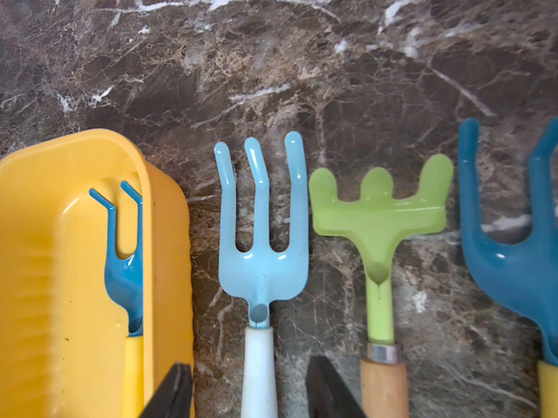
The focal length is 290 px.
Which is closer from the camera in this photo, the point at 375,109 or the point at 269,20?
the point at 375,109

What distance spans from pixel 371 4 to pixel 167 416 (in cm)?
24.5

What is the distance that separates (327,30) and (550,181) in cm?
15.6

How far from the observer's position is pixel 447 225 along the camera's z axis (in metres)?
0.181

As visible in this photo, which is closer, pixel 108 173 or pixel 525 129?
pixel 525 129

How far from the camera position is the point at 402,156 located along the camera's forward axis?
19.2 centimetres

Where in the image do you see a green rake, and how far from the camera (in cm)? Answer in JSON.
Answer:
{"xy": [378, 215], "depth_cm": 18.1}

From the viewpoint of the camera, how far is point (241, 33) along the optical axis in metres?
0.232

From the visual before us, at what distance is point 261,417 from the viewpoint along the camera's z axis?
16.8 cm

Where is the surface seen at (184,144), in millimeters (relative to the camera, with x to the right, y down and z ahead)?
(-79, -49, 231)

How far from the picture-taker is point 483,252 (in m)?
0.170

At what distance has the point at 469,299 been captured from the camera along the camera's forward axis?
174 mm

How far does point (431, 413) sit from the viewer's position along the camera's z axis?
170 millimetres

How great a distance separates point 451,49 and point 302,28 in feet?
0.318

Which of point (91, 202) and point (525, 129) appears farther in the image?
point (91, 202)

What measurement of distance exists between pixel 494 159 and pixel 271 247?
5.38 inches

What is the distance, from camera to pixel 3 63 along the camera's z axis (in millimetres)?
309

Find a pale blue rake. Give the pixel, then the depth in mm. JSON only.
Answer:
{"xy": [260, 248], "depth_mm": 196}

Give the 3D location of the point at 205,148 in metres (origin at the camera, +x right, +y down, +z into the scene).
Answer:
(-0.060, -0.045, 0.225)
